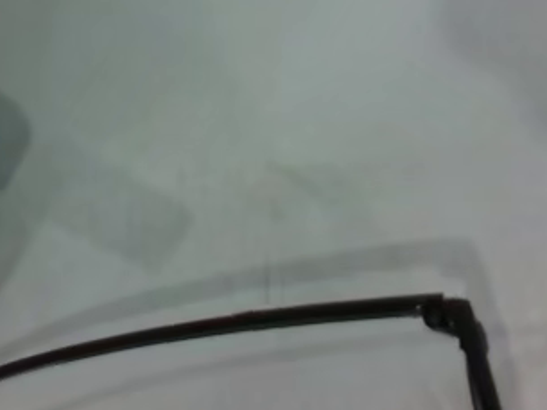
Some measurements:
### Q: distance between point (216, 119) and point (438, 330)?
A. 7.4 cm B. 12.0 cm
A.

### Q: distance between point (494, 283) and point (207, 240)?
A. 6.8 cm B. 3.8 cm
A.

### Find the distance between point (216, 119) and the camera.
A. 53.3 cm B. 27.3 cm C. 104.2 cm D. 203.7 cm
B.

